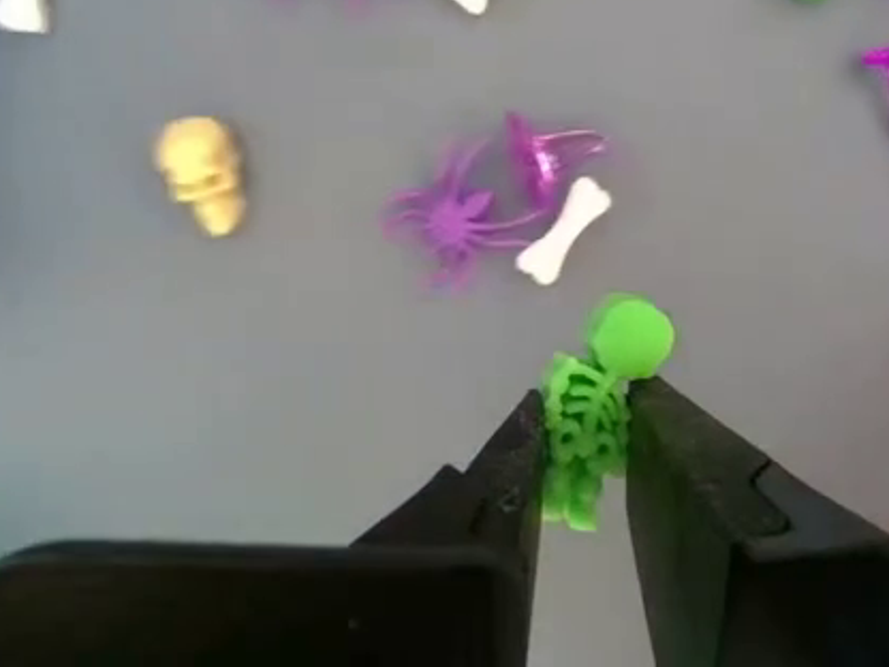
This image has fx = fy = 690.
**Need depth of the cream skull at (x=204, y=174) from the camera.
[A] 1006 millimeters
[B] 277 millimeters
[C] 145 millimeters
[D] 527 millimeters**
C

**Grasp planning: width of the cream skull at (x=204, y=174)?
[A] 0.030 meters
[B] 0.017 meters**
B

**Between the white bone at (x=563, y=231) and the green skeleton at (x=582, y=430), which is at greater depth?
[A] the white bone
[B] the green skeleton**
A

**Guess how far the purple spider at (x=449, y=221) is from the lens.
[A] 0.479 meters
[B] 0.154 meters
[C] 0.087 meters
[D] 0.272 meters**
B

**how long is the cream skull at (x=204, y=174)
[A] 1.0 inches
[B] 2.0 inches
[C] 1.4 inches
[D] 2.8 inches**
A

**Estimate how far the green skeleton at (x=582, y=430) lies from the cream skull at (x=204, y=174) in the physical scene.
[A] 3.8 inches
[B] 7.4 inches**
A

